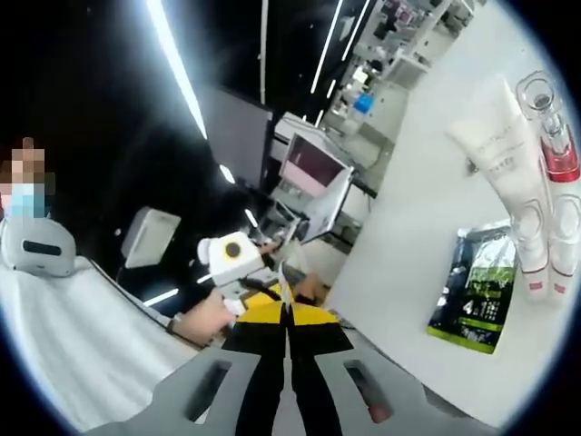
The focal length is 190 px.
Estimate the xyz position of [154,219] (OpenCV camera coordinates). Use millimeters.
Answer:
(-1864, 11, 2239)

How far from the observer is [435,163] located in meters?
0.35

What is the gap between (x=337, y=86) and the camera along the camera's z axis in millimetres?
3883

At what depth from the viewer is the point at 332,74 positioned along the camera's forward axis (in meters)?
3.69

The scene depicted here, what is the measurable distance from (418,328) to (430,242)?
0.15m

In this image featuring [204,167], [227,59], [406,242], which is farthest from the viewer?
[204,167]

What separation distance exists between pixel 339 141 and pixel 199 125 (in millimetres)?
2601

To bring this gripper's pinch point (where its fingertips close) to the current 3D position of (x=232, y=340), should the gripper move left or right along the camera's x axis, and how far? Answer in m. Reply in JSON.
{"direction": "left", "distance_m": 0.034}

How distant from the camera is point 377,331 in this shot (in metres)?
0.27

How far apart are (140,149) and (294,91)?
151.64 inches

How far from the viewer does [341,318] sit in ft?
1.37

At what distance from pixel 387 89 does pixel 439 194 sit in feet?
7.89

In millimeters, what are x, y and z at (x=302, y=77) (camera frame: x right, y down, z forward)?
(368, -3454, 3792)

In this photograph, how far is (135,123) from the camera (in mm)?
1392

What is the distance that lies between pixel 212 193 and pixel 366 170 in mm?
2973

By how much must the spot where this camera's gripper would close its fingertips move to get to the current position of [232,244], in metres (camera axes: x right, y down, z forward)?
(-0.088, -0.019, 0.132)

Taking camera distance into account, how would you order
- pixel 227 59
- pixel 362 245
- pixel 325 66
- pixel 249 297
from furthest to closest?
pixel 325 66 → pixel 227 59 → pixel 362 245 → pixel 249 297

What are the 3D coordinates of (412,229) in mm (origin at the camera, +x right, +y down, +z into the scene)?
(266, 23, 348)

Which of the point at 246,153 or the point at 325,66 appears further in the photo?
the point at 325,66

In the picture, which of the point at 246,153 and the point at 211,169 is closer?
the point at 246,153

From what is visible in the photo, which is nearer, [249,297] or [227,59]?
[249,297]

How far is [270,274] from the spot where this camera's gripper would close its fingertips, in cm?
13.2

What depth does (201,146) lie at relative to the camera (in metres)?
2.66

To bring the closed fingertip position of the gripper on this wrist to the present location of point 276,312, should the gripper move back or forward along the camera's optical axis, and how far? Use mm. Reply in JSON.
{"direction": "back", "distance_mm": 36}

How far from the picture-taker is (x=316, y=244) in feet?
6.52

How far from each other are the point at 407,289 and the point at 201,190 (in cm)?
352.6

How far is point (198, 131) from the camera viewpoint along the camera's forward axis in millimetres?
2375
